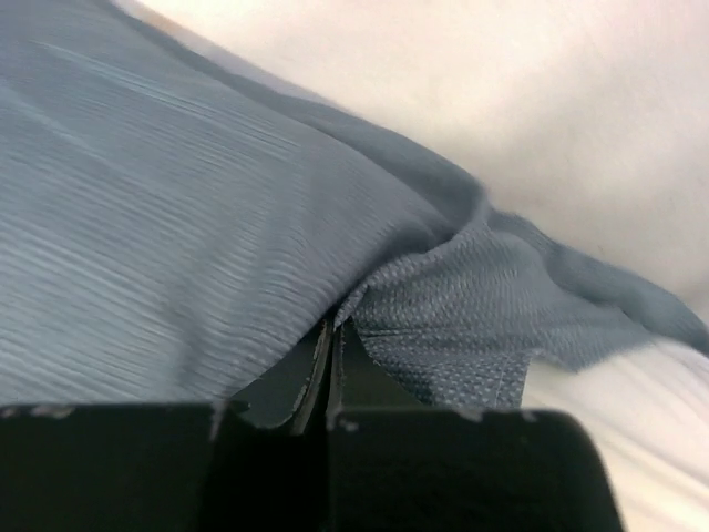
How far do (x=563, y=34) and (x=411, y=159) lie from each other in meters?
0.13

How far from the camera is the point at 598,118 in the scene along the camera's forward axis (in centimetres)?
29.4

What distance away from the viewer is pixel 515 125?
11.63 inches

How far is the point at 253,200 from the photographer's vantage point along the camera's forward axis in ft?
0.78

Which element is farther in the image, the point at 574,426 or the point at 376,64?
the point at 376,64

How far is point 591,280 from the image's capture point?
283mm

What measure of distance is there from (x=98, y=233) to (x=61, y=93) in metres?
0.10

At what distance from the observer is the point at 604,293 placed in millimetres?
283

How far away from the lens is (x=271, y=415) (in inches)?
2.70

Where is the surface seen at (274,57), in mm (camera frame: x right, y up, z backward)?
(-56, 146, -294)

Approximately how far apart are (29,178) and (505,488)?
11.05 inches

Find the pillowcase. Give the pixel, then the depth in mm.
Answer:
[222,222], 234 mm

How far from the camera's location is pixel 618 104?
0.29 m

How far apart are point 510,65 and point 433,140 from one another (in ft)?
0.23

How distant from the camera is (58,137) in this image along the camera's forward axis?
0.24 meters

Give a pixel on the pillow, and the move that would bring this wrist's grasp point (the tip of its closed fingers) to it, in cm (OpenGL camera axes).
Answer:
(554, 111), offset (13.7, 12.6, -14.4)

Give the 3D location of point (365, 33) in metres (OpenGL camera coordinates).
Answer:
(0.005, 0.159, -0.290)
